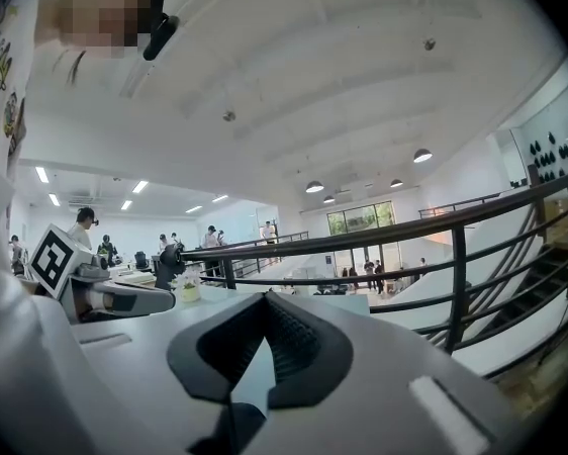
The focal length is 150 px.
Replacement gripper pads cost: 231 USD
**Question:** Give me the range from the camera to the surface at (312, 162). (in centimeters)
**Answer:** 503

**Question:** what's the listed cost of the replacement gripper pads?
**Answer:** 231 USD

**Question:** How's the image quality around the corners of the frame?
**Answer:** The corners are dark and the view is strongly warped, like a fisheye lens.

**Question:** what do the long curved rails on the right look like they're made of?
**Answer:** Dark painted metal

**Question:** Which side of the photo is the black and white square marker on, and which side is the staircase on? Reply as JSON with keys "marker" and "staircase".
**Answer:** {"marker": "left", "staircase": "right"}

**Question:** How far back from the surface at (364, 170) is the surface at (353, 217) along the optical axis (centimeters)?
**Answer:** 89

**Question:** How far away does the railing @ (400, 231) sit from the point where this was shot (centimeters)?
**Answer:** 64

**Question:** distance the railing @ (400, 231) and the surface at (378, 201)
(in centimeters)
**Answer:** 688

